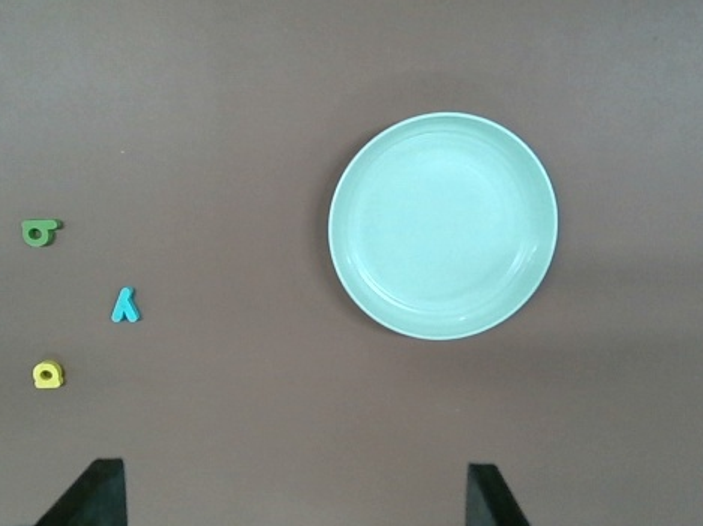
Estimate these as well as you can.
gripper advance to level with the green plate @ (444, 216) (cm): 36.7
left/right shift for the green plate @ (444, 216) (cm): right by 10.8
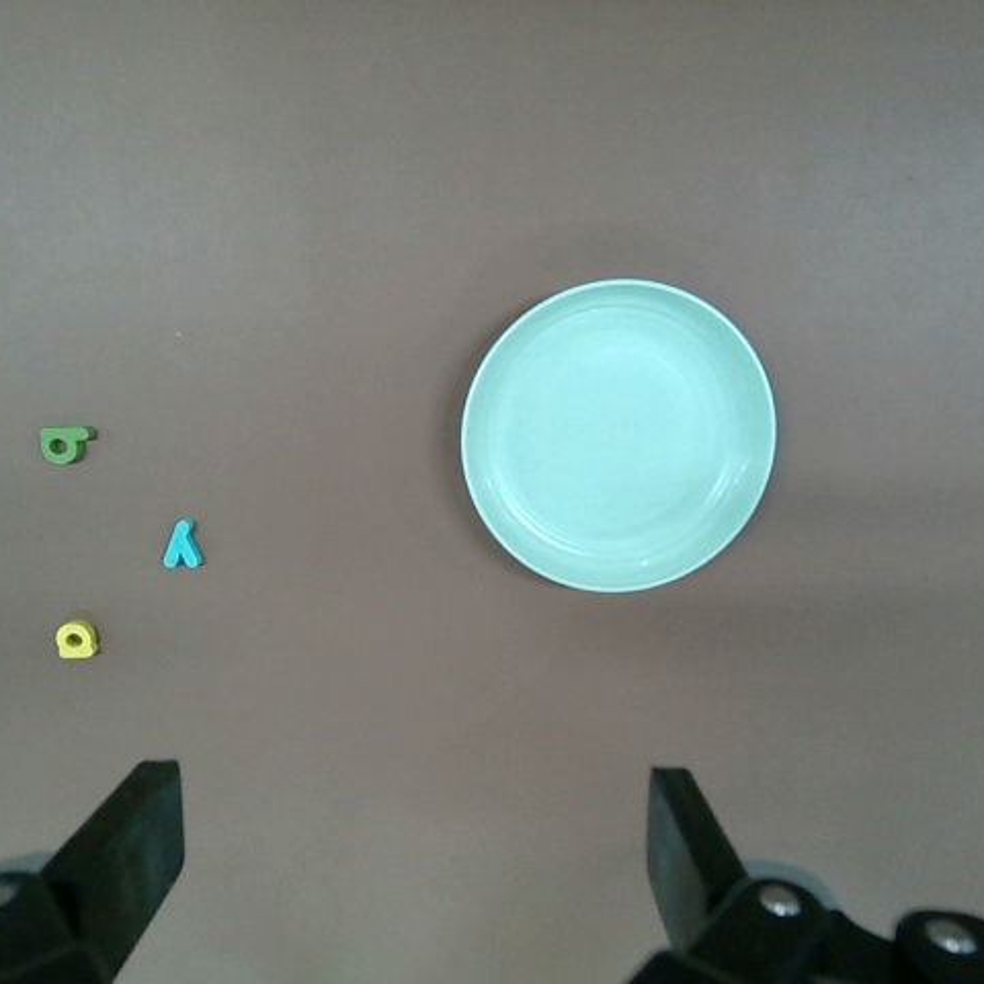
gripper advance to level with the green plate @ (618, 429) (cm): 36.6
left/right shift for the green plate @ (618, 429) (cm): right by 10.8
